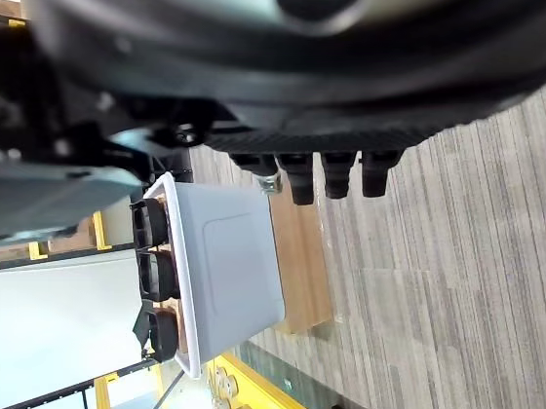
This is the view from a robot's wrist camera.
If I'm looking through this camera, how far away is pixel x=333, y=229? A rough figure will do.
1.05 meters
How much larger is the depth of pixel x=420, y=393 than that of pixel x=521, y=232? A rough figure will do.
0.25 meters
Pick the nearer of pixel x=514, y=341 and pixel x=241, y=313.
Pixel x=514, y=341
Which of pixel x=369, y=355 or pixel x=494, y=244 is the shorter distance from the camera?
Pixel x=494, y=244
